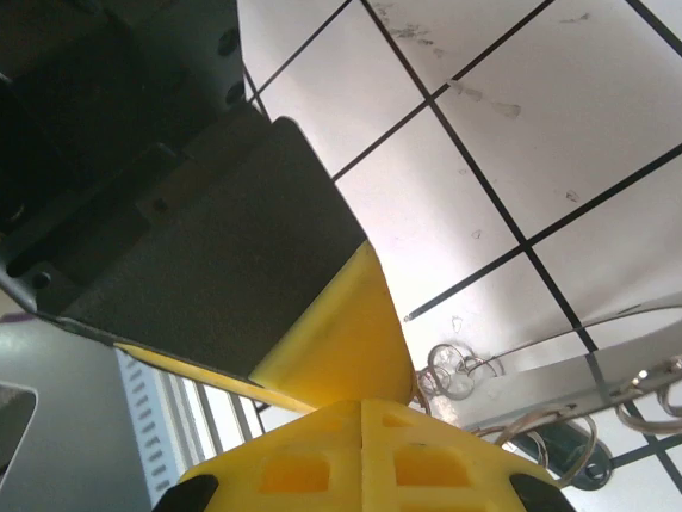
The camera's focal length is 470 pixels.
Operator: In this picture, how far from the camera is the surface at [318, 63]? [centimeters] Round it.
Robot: 31 cm
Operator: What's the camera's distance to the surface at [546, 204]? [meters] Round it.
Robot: 0.22 m
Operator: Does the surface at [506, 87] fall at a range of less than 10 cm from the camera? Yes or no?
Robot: no
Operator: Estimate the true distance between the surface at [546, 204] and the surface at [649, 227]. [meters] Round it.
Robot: 0.04 m
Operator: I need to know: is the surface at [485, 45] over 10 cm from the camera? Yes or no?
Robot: yes
